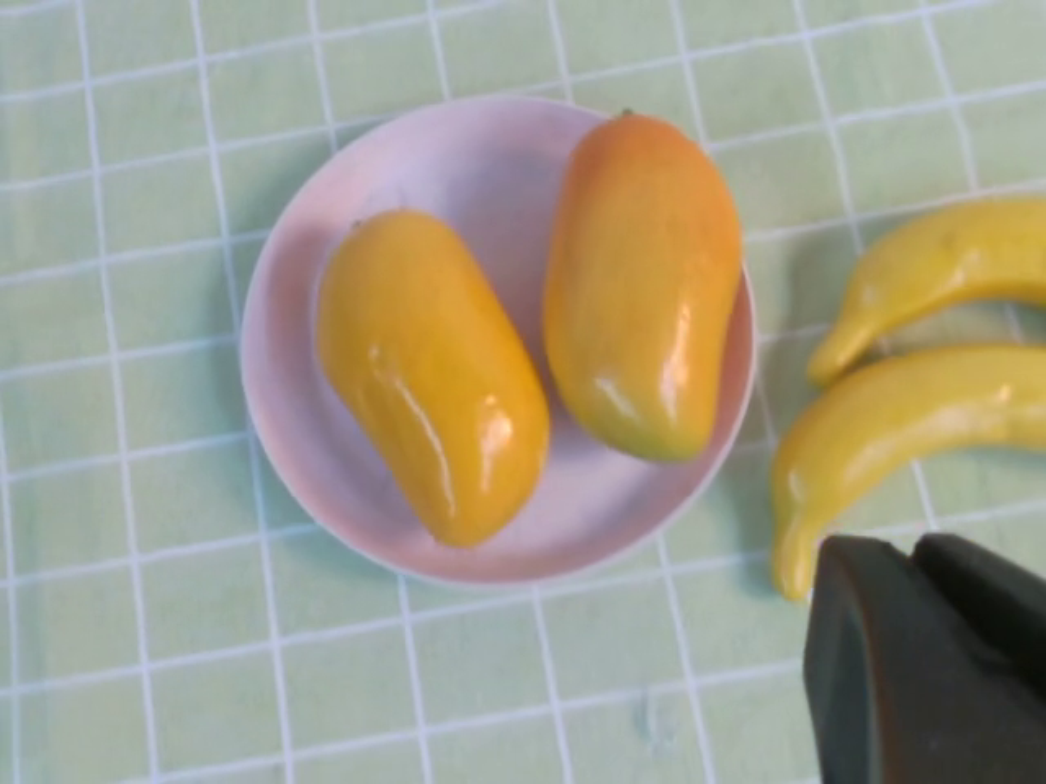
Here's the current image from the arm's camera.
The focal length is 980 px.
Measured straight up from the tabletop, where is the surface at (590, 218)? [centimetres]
6.0
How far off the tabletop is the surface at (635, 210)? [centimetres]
6.3
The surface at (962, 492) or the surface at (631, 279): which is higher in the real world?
surface at (631, 279)
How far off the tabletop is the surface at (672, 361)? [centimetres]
5.4
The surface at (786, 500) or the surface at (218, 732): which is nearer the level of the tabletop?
surface at (218, 732)
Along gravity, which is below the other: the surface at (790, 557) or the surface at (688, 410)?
surface at (790, 557)
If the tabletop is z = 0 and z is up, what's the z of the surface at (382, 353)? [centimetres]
5.4
